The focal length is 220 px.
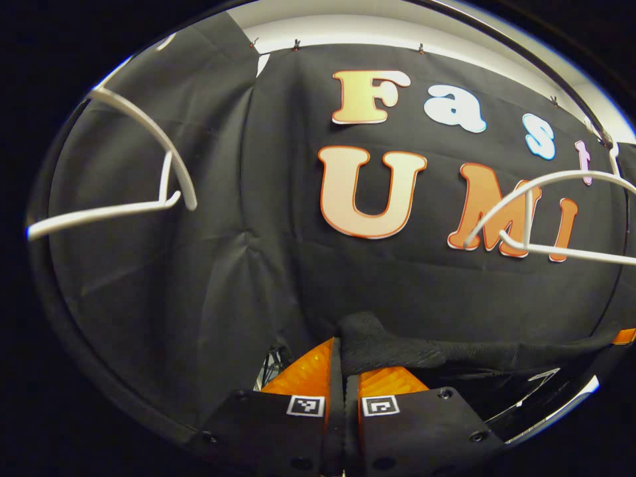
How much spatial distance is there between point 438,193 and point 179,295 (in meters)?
0.837

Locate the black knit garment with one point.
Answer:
(451, 351)

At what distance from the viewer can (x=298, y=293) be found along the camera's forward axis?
0.856 m

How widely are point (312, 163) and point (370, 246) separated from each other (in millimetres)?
380

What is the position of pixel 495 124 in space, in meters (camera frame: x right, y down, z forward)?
(0.631, -0.494, 0.455)

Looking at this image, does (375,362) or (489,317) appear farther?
(489,317)

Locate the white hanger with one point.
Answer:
[574, 215]

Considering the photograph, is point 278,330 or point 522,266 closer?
point 522,266

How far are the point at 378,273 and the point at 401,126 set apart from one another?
1.884 ft

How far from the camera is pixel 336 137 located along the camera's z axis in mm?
634

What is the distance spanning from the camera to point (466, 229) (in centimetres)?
55.9

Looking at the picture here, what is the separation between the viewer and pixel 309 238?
2.533ft

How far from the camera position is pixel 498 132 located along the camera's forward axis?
1.501ft

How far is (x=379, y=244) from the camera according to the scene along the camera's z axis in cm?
67.4

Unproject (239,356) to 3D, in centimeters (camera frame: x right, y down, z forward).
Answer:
(-31.7, 50.5, 65.5)

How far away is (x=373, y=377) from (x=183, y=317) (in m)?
0.607

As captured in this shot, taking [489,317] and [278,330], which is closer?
[489,317]

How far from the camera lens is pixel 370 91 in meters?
0.567

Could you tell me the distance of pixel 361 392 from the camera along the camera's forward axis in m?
0.075
